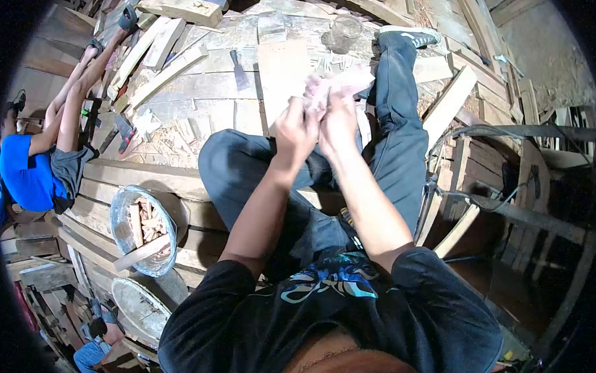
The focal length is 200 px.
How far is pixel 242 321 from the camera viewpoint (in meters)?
0.197

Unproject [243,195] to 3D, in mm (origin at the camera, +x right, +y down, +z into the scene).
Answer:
(-115, 19, 418)

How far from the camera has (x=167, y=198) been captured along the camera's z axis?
0.508 m

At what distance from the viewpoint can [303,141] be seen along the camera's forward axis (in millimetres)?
327

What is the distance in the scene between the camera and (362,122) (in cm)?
56.1

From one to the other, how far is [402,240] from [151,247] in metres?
0.607

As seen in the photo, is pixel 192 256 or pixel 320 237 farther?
pixel 192 256

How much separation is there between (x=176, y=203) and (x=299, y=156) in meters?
0.426

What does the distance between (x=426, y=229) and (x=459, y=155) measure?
350mm

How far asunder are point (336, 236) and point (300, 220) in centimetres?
9.0

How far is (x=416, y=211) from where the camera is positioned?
1.523 ft

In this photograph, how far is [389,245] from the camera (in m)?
0.326

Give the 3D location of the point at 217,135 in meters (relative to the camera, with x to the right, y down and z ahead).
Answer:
(-0.171, -0.106, 0.391)

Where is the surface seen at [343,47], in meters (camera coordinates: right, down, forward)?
(0.167, -0.513, 0.600)

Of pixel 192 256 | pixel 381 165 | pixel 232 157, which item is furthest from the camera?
pixel 192 256

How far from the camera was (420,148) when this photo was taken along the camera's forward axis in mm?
455

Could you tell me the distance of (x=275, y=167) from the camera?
1.185 feet

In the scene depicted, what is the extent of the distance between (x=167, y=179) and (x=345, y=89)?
0.562 m

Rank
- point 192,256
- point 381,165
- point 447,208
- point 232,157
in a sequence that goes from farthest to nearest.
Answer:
1. point 447,208
2. point 192,256
3. point 381,165
4. point 232,157

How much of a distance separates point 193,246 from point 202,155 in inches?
13.89

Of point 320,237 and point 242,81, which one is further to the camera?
point 242,81

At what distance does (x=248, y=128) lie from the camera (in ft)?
2.147

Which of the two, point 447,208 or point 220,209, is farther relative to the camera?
point 447,208
